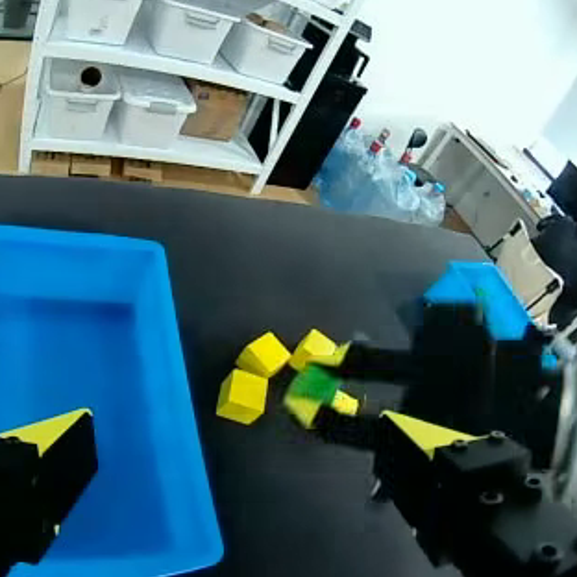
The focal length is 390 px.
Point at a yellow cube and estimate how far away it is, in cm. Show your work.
Position in the image: (243, 391)
Opposite edges: (237, 420), (248, 373)
Size in pixels = √((248 - 237)² + (420 - 373)²) = 48 px
True size ≈ 3.8 cm
Depth = focal length · true size / size in pixels = 390 · 3.8 / 48 = 30.9 cm
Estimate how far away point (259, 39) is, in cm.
131.9
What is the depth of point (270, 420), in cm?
31.4
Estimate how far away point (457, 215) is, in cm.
278.8
